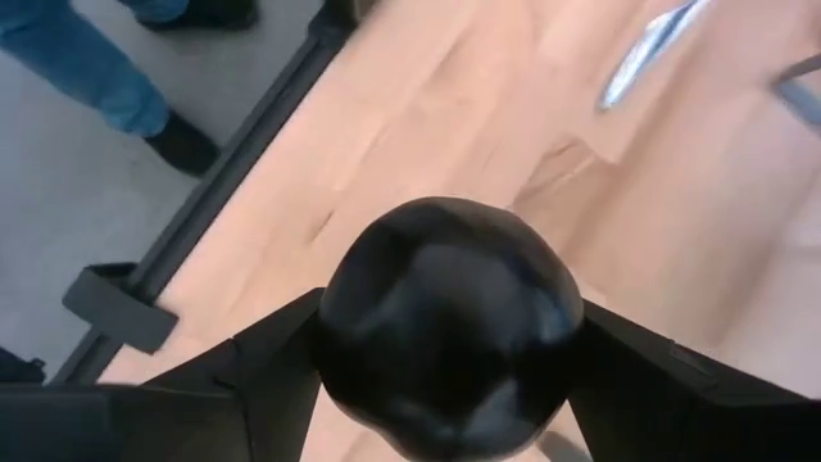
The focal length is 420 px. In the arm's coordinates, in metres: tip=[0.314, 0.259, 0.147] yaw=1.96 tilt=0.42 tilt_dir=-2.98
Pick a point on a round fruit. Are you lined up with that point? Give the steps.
Round fruit: pixel (447, 325)
Going straight down, the gripper lands at: (447, 304)
Gap right in the picture ≈ -0.007 m
Gap up in the picture ≈ 0.001 m
Picture right, in the arm's axes = (cos(yaw), sin(yaw)) = (cos(1.96), sin(1.96)) = (-0.379, 0.925)
Picture up, in the arm's axes = (-sin(yaw), cos(yaw)) = (-0.925, -0.379)
Move = gap right * picture right + gap up * picture up = -0.007 * (-0.379, 0.925) + 0.001 * (-0.925, -0.379) = (0.002, -0.007) m
Goal = tip + move = (0.314, 0.259) + (0.002, -0.007) = (0.316, 0.252) m
Distance to move = sqrt(0.002^2 + (-0.007)^2) = 0.007 m
Lined up (within 0.02 m)? 0.007 < 0.02, so yes
